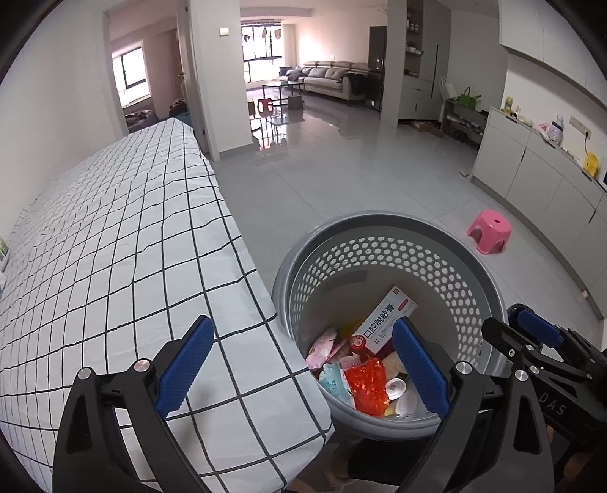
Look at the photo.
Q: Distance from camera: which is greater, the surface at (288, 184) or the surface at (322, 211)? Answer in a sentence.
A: Of the surface at (288, 184) and the surface at (322, 211), the more remote from the camera is the surface at (288, 184).
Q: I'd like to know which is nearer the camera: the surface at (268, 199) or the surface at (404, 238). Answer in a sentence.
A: When the surface at (268, 199) and the surface at (404, 238) are compared by distance to the camera, the closer is the surface at (404, 238).
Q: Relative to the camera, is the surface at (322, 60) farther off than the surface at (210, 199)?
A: yes
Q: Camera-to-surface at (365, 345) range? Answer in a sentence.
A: Looking through the camera, the surface at (365, 345) is about 1.1 feet away.
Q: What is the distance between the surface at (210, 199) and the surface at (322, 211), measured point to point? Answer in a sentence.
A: The distance separating the surface at (210, 199) and the surface at (322, 211) is roughly 3.9 feet.
